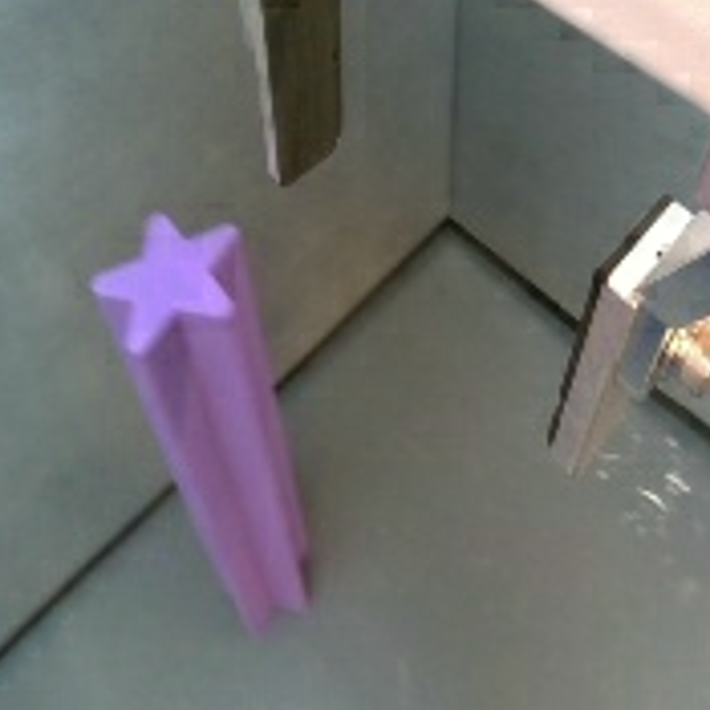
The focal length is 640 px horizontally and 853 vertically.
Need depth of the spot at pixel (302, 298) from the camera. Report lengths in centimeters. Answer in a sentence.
Measured from the camera, the spot at pixel (302, 298) is 35.8 centimeters away.
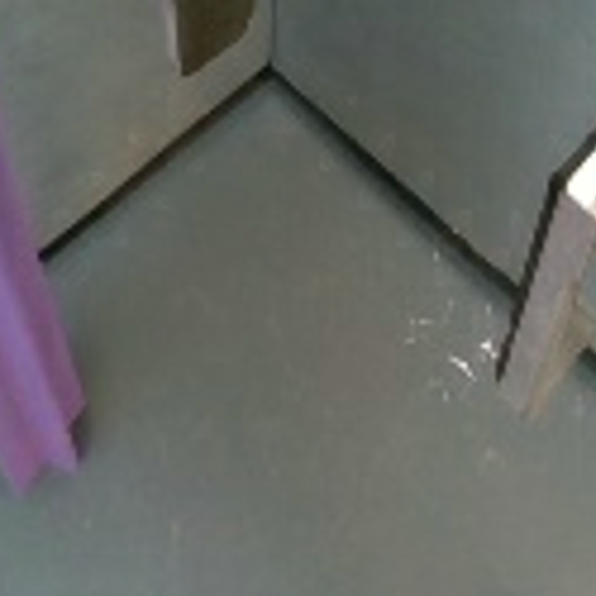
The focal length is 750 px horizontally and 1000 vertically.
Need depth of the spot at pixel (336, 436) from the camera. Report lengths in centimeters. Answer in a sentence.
Measured from the camera, the spot at pixel (336, 436) is 32.4 centimeters away.
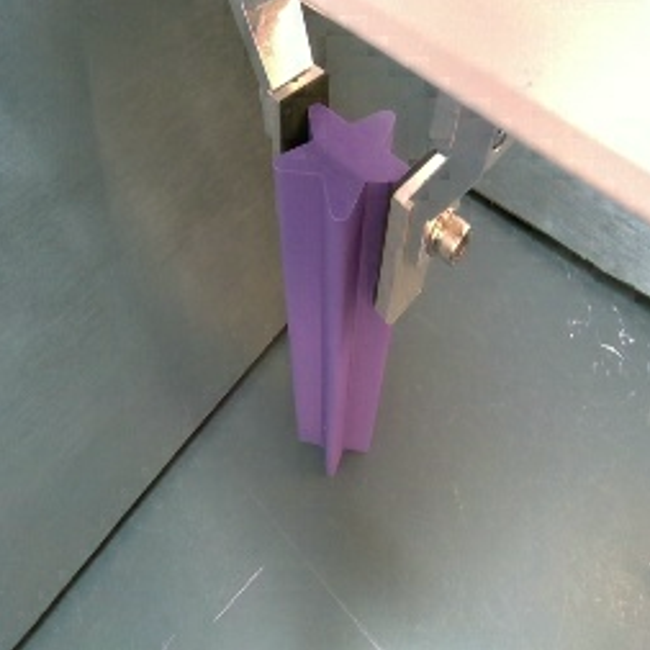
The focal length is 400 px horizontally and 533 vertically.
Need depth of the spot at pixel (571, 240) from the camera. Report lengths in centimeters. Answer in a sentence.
Measured from the camera, the spot at pixel (571, 240) is 30.1 centimeters away.
